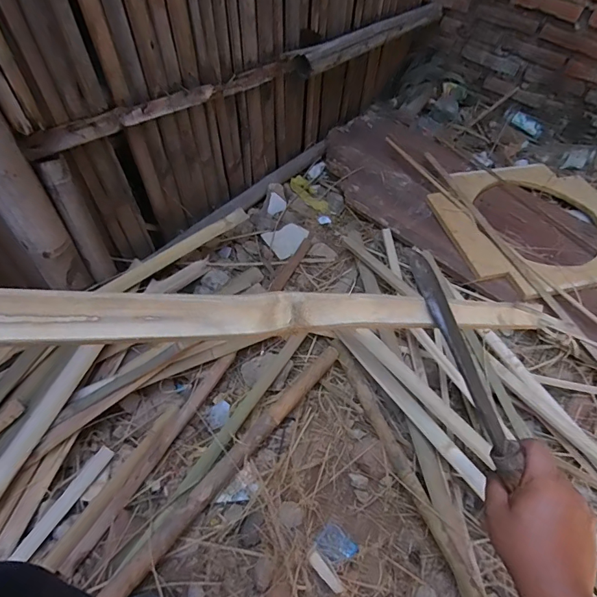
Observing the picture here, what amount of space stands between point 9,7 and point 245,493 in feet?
2.65

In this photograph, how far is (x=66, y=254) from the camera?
798 millimetres

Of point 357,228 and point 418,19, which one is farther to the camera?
point 418,19

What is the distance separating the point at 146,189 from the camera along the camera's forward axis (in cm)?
93.1

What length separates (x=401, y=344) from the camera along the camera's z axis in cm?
92.7

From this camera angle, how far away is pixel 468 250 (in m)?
1.06

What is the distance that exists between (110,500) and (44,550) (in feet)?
0.35

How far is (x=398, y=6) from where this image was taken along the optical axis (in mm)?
1300

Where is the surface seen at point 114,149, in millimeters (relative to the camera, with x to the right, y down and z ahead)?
(-351, -284, 808)

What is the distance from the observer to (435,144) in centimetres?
137.6

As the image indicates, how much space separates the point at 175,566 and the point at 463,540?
48.0 cm

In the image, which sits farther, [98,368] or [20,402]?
[98,368]

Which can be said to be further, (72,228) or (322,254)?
(322,254)

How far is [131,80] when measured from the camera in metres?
0.77

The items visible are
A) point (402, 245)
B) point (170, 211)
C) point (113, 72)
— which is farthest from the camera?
point (402, 245)

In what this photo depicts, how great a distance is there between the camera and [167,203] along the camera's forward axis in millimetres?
1002

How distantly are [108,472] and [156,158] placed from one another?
62.6 cm

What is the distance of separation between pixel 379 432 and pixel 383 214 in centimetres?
60.1

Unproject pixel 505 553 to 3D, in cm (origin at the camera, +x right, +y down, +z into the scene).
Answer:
(18.1, 22.3, 37.0)

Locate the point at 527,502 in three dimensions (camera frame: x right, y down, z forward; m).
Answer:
(0.203, 0.181, 0.376)

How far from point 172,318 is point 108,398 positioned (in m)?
0.60

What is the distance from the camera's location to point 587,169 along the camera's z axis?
1.31m

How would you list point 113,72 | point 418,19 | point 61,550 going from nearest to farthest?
point 61,550, point 113,72, point 418,19
